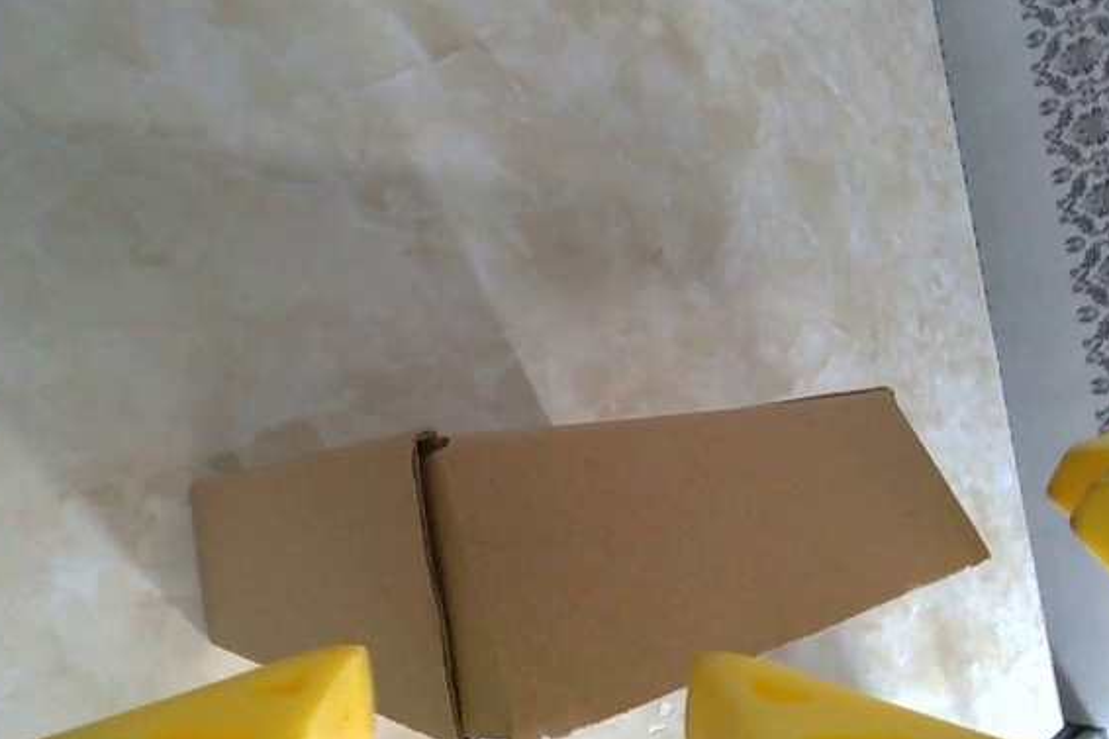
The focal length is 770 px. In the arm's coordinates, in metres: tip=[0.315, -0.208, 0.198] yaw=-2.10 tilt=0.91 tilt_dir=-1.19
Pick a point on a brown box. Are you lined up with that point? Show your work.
Brown box: pixel (533, 581)
Spot straight below the gripper: (159, 615)
Offset right in the picture ≈ 0.022 m
Offset up in the picture ≈ 0.012 m
Picture right, in the arm's axes = (cos(yaw), sin(yaw)) = (cos(-2.10), sin(-2.10)) = (-0.505, -0.863)
Picture up, in the arm's axes = (-sin(yaw), cos(yaw)) = (0.863, -0.505)
Move = offset right × picture right + offset up × picture up = 0.022 × (-0.505, -0.863) + 0.012 × (0.863, -0.505) = (-0.001, -0.025) m
Goal = tip + move = (0.315, -0.208) + (-0.001, -0.025) = (0.314, -0.233) m
Length of the move = √((-0.001)² + (-0.025)²) = 0.025 m
Lined up (within 0.02 m)? 0.025 ≥ 0.02, so no
